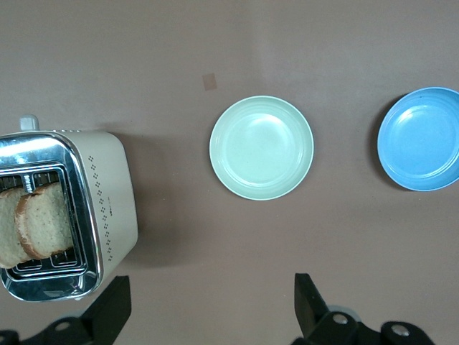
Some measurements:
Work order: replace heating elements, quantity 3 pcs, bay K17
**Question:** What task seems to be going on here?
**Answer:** making or serving toast

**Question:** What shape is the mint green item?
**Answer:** round

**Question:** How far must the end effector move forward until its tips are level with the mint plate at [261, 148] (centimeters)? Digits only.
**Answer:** 39.2

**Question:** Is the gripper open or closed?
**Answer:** open

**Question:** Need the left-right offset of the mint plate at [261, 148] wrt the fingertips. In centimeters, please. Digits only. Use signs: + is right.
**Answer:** 6.8

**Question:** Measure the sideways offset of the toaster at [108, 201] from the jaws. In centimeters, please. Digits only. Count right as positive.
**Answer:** -18.6

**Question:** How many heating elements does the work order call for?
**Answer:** The work order calls for 3 pcs.

